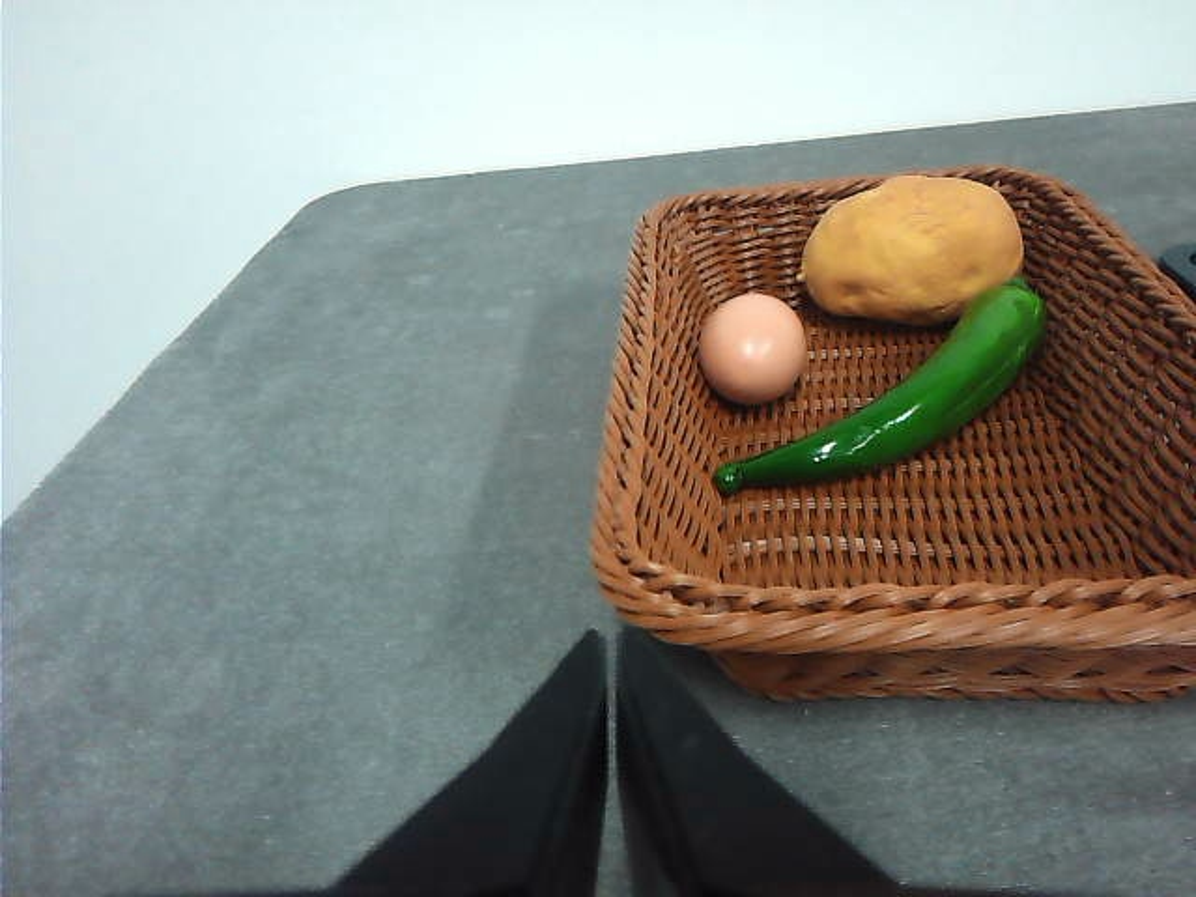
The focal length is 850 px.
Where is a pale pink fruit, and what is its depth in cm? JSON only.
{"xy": [755, 346], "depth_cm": 33.0}
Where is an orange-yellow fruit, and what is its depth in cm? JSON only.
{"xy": [914, 245], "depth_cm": 35.6}
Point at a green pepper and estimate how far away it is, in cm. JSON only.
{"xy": [894, 410], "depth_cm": 30.4}
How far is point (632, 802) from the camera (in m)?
0.106
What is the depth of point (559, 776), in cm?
8.3
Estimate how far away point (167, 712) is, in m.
0.270
